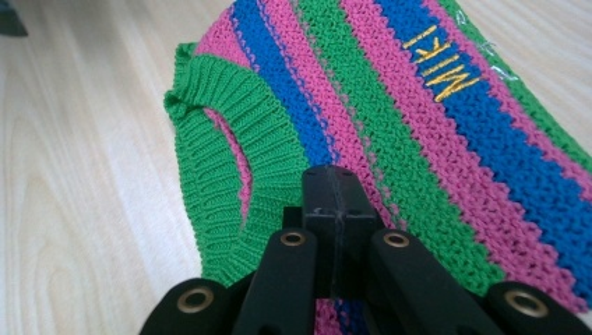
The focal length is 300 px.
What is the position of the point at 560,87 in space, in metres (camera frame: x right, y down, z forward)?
(0.107, -0.032, 0.122)

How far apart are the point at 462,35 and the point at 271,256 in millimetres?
95

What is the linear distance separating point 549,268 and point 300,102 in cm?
8.5

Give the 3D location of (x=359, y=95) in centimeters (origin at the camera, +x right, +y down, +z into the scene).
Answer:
(2.2, -2.5, 10.4)

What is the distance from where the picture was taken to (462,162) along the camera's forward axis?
0.088m

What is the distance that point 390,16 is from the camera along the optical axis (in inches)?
4.55

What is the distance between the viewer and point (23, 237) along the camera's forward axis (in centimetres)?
13.7

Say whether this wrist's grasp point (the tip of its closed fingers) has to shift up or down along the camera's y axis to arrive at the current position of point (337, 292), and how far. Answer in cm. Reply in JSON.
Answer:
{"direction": "down", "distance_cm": 2.5}

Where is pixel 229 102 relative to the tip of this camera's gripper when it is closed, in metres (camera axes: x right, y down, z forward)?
(-0.035, -0.032, 0.007)

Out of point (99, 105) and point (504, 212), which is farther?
point (99, 105)

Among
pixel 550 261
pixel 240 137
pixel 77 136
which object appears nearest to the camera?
pixel 550 261

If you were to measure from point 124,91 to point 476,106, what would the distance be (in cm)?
16.4

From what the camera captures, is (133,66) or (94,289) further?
(133,66)

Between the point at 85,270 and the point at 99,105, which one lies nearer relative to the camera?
the point at 85,270

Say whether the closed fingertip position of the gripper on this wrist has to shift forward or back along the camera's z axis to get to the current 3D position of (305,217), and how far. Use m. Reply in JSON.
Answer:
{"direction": "back", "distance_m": 0.040}

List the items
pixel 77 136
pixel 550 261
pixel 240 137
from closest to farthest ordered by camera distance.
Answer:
pixel 550 261 < pixel 240 137 < pixel 77 136

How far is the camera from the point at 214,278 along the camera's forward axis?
9.1cm

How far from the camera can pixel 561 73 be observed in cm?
12.4

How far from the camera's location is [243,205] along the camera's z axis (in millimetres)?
98

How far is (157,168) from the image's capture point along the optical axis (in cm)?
14.0

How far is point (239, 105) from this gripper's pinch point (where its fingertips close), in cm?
4.3

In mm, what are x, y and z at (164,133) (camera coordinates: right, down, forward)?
(-64, -16, 147)

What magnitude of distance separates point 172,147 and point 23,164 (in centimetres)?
8.3

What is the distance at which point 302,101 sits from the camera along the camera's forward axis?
109 mm

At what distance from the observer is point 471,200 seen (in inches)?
3.32
